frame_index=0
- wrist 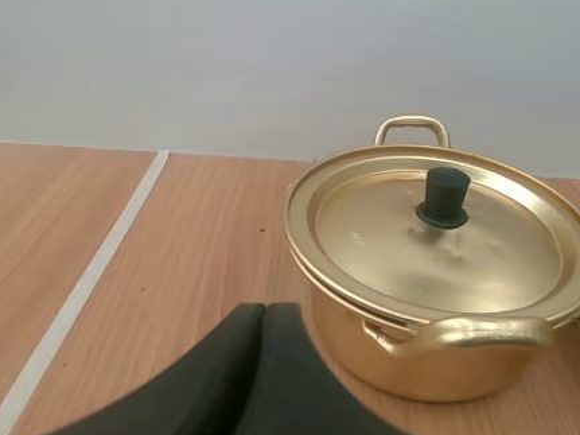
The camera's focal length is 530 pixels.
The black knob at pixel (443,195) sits 26.6 centimeters from the camera.
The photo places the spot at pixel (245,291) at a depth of 34.2 centimeters.
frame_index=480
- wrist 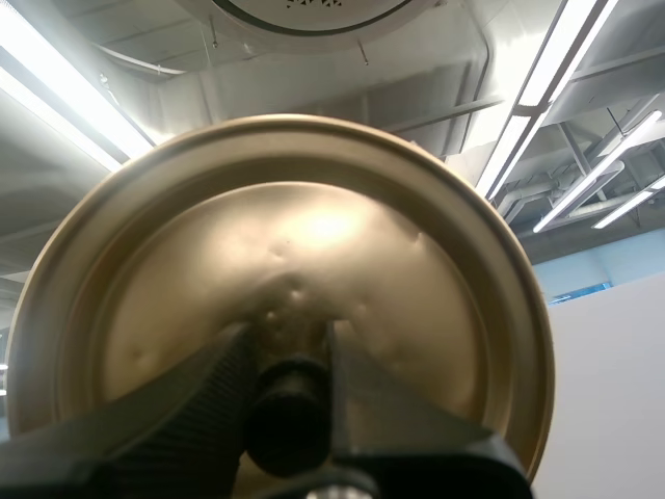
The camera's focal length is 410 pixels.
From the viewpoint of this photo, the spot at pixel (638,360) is 47.2 centimeters away.
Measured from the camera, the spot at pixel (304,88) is 218.0 centimeters away.
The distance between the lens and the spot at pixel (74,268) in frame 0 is 35.7 centimeters.
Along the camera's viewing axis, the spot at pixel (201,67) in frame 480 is 202.5 centimeters out.
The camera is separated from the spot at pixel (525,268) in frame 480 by 14.4 centimeters.
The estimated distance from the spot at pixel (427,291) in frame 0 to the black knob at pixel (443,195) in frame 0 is 5.6 centimeters.
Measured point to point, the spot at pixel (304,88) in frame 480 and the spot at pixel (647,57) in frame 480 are 185.9 centimeters apart.
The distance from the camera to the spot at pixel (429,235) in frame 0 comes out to 26.6 centimeters.
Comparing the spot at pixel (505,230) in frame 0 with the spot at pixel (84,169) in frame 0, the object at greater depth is the spot at pixel (84,169) in frame 0.
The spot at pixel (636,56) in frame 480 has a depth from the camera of 214.7 centimeters.
